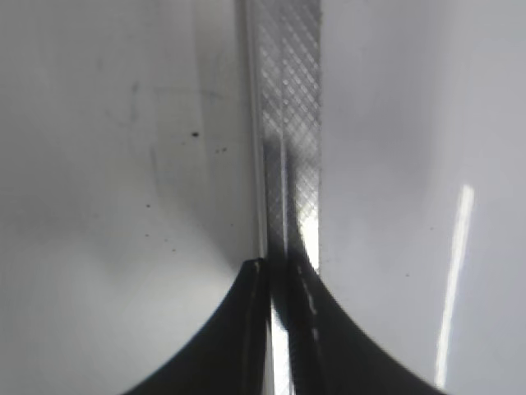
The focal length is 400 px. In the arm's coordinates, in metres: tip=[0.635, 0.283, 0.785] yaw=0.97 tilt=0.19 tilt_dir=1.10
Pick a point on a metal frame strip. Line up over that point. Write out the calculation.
Metal frame strip: pixel (288, 123)
Going straight down, the gripper lands at: (269, 294)
Error right in the image ~ 0.004 m
Error up in the image ~ 0.052 m
Image right, in the arm's axes = (cos(yaw), sin(yaw)) = (cos(0.97), sin(0.97)) = (0.565, 0.825)
Image up, in the arm's axes = (-sin(yaw), cos(yaw)) = (-0.825, 0.565)
Move = error right * image right + error up * image up = 0.004 * (0.565, 0.825) + 0.052 * (-0.825, 0.565) = (-0.041, 0.033) m
Goal = tip + move = (0.635, 0.283) + (-0.041, 0.033) = (0.594, 0.316) m
Distance to move = sqrt((-0.041)**2 + 0.033**2) = 0.053 m
Lined up to begin with (within 0.02 m)? 0.053 >= 0.02, so no
